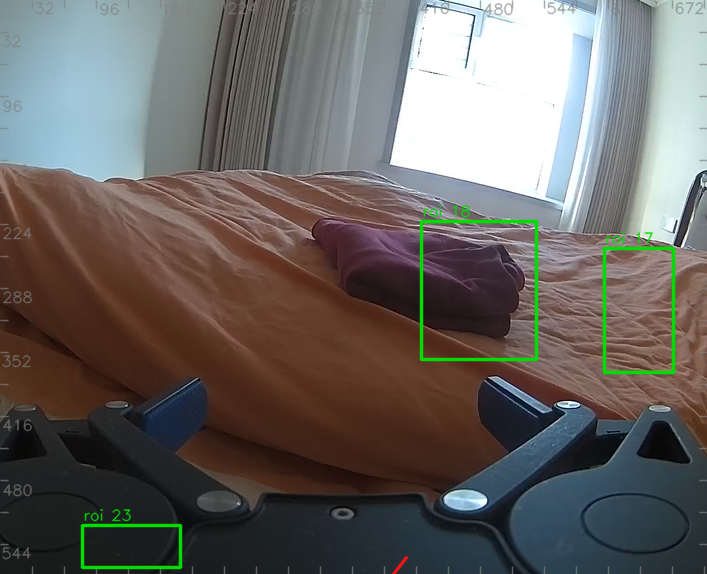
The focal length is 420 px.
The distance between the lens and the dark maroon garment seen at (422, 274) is 40.2 cm.
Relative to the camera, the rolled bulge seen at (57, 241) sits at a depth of 34.8 cm.
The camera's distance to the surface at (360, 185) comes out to 94.4 cm.
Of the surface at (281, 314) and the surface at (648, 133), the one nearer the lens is the surface at (281, 314).
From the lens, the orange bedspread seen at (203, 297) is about 35.9 cm away.
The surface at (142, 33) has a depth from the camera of 179.6 cm.
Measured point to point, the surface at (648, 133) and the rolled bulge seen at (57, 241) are 338.3 cm apart.
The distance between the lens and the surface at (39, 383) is 31.8 cm.
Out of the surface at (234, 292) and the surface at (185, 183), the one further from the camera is the surface at (185, 183).
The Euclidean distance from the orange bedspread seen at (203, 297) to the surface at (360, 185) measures 65.0 cm.
